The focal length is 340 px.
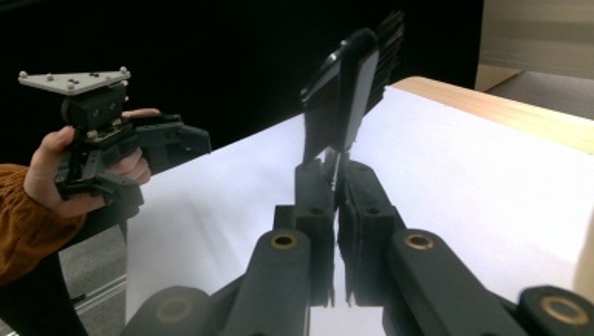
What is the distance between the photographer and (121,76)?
1.106ft

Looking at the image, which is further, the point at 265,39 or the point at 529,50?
the point at 529,50

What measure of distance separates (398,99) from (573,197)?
1.031 feet

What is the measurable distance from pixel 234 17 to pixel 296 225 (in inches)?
36.45

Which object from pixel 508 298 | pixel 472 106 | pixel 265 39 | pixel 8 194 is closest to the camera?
pixel 508 298

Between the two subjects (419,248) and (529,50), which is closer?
(419,248)

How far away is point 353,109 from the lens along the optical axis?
0.273 feet

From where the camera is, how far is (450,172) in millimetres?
384

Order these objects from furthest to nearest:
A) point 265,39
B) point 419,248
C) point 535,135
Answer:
1. point 265,39
2. point 535,135
3. point 419,248

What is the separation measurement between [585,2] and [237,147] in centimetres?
137.6

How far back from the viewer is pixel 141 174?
37.9cm

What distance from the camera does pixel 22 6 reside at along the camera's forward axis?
29.77 inches

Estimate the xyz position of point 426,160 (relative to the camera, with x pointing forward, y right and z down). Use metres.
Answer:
(0.417, 0.162, -0.010)

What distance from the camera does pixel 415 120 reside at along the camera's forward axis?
505mm

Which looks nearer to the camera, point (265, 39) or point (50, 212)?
point (50, 212)

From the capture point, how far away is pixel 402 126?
19.58 inches

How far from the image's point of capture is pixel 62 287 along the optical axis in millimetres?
490

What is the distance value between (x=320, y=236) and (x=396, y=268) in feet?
0.062

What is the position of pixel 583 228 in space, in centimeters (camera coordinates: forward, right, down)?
(27.9, 24.3, 5.1)

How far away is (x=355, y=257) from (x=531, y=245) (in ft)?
0.906

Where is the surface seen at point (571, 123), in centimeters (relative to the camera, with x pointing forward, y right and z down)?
(43.4, 36.1, -5.9)

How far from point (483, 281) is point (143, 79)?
34.42 inches

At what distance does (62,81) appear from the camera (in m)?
0.314
